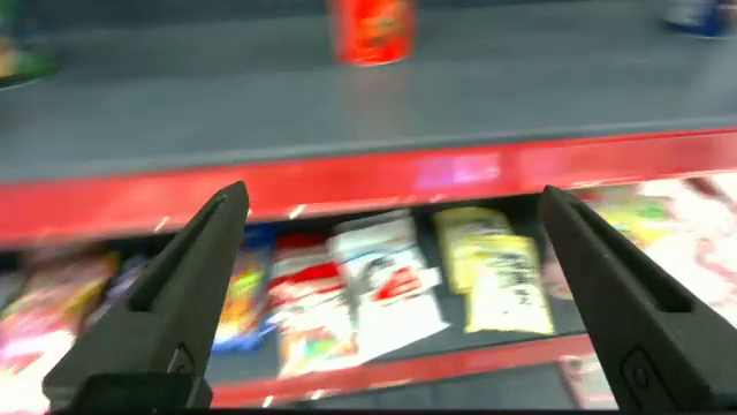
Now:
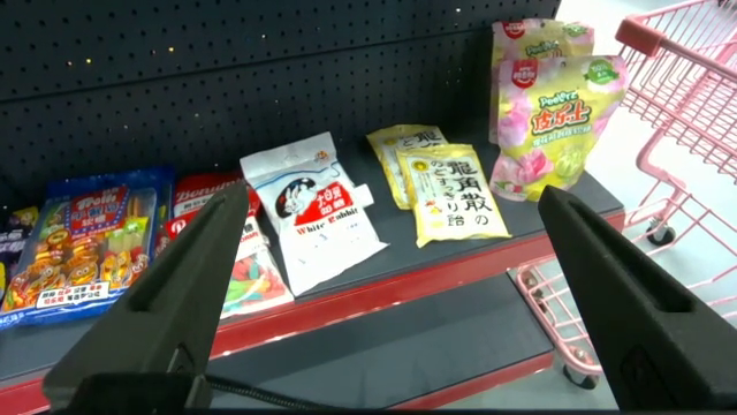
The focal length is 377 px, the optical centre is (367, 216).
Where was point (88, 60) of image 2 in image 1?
hidden
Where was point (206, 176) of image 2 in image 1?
[298, 237]
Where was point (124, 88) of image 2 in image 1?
hidden
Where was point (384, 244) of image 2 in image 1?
[446, 325]
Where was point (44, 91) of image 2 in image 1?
hidden
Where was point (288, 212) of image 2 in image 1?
[369, 287]
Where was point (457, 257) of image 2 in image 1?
[504, 346]
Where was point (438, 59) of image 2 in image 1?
hidden
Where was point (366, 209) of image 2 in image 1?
[434, 288]
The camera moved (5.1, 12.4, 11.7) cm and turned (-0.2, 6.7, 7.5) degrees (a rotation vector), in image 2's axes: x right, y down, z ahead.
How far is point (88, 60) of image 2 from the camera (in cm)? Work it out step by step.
Match in image 1: hidden, so can't triangulate
Depth by eye ≈ 47.2 cm
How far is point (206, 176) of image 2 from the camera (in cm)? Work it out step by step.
Match in image 1: (298, 237)
Lens distortion: small
Without the rotation = (298, 237) rotated by (0.2, -6.7, -7.5) degrees = (255, 248)
Parallax in y = 248 - 176 = 72 px
Pixels from centre = 248 - 216 = 32 px
Depth = (focal length × move down - pixels from centre × move ahead) / parallax = (377 × 12.4 - 32 × 11.7) / 72 = (4674.8 - 374.4) / 72 = 4300.4 / 72 = 59.7 cm
